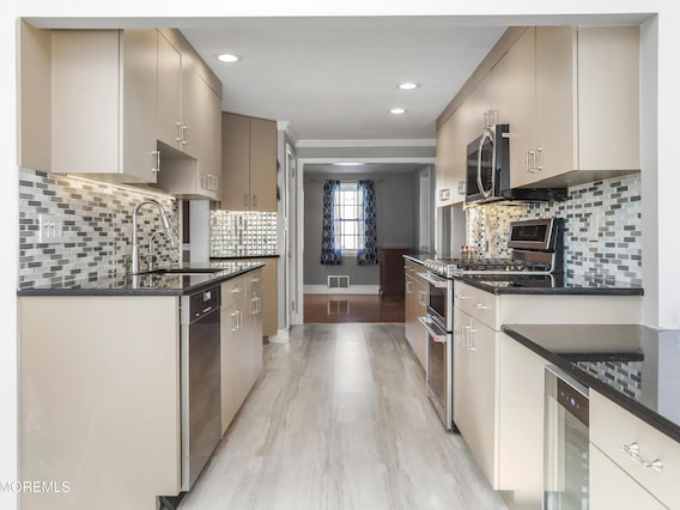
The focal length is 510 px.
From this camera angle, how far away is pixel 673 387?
102cm

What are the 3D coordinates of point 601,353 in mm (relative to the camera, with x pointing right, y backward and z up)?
(668, -1314, -252)

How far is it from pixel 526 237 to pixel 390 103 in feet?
6.46

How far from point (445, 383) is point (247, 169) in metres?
3.22

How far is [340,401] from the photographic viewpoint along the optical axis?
3.42 metres

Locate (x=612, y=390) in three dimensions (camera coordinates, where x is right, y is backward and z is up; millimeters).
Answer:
(534, -1008, -266)

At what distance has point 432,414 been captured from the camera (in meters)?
3.18

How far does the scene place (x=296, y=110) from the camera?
483cm

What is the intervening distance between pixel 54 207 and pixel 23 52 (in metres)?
0.64

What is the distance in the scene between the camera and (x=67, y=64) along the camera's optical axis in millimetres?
2142

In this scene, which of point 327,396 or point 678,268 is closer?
point 678,268

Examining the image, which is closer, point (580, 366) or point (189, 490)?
point (580, 366)

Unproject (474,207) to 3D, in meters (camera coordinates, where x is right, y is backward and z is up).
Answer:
(1.15, -4.37, 0.40)

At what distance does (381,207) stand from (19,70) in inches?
330

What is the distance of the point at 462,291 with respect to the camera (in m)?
2.66

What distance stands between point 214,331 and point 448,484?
1289mm

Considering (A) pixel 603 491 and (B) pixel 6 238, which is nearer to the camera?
(A) pixel 603 491

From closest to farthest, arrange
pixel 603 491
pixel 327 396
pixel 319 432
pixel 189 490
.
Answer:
pixel 603 491 → pixel 189 490 → pixel 319 432 → pixel 327 396

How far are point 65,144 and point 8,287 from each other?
0.64 metres

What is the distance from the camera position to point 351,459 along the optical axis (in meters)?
2.55

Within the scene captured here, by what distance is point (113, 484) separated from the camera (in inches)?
78.1

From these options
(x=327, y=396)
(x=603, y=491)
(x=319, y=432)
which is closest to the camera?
(x=603, y=491)

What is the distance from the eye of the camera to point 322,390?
144 inches
